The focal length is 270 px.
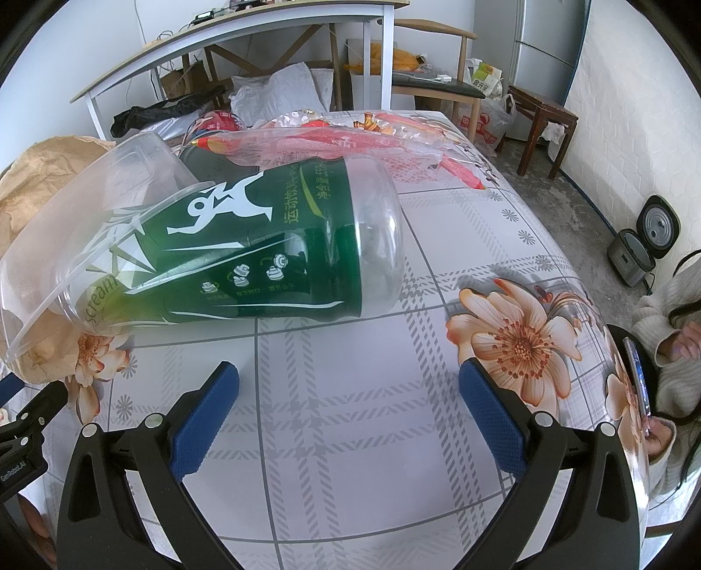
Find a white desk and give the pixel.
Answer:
[248, 22]

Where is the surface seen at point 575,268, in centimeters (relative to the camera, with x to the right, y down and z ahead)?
(87.1, -7.8, 75.9)

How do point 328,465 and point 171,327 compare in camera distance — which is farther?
point 171,327

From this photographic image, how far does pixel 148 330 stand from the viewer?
127mm

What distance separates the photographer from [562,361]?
0.11 metres

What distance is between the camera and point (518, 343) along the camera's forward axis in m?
0.12

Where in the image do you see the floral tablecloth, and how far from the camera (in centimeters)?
(394,438), 9.6 centimeters

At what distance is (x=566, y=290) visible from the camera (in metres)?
0.13

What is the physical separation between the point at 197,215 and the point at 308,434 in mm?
95

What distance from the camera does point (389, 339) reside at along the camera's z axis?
0.12 m

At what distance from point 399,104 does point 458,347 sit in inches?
63.16

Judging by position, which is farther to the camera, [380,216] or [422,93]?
[422,93]

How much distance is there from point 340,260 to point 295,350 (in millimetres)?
59

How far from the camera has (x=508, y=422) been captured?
2.42 inches

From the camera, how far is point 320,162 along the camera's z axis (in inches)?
3.51

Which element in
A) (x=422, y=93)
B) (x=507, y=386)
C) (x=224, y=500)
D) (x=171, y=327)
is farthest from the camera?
(x=422, y=93)

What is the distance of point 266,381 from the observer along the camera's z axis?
0.11m

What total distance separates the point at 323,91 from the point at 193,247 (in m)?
1.40

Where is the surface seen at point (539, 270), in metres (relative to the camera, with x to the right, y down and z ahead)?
(0.122, -0.012, 0.141)
